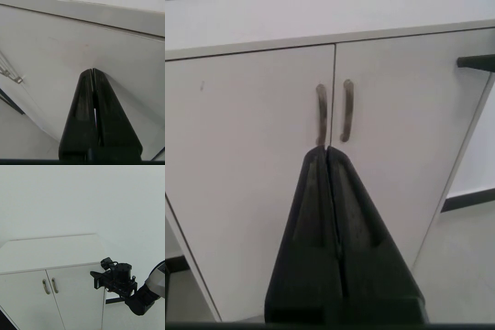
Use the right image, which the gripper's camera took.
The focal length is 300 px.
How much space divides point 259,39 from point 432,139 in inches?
13.34

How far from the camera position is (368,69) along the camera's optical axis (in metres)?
0.395

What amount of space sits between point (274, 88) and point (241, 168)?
5.04 inches

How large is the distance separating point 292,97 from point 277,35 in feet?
0.246

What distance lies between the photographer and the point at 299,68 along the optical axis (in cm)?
35.7

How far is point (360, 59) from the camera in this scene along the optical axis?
38.0 cm

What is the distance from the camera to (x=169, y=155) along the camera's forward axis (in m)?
0.371

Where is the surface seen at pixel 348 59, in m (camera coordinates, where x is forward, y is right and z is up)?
(0.374, 0.022, 0.130)

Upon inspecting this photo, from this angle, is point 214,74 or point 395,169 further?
point 395,169

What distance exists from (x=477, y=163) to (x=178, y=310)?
108.1cm

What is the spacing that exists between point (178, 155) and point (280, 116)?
0.467ft

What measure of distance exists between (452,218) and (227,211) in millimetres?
927

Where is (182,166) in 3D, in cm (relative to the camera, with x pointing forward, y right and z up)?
(38.6, -20.0, -0.2)

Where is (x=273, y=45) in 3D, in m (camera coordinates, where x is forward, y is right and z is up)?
(0.329, -0.063, 0.133)

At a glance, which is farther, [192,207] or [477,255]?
[477,255]

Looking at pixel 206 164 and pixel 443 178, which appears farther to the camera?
pixel 443 178

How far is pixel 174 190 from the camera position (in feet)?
1.338

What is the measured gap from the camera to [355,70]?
0.389 meters

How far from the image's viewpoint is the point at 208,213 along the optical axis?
0.454 metres

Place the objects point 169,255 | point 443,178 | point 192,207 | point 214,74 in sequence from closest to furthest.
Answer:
point 214,74 → point 192,207 → point 443,178 → point 169,255

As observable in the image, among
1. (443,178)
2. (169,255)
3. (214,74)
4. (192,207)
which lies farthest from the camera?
(169,255)

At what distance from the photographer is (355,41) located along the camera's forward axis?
363mm

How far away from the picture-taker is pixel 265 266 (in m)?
0.590
